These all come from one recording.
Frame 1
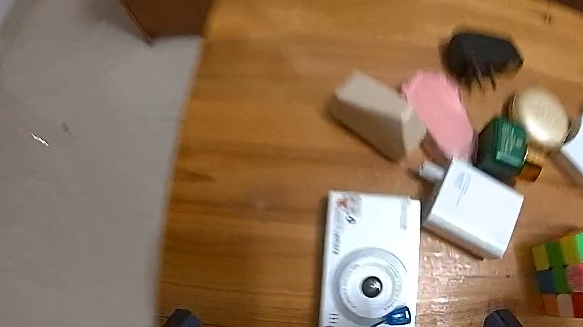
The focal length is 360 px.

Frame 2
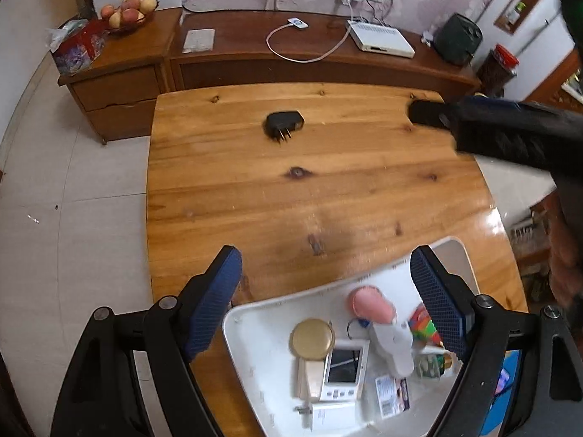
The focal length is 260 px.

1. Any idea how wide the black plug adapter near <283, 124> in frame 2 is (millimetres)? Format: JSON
{"value_mm": 62}
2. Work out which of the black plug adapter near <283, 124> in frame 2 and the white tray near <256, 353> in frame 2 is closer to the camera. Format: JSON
{"value": "white tray"}
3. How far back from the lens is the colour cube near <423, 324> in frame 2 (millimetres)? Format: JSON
{"value_mm": 280}
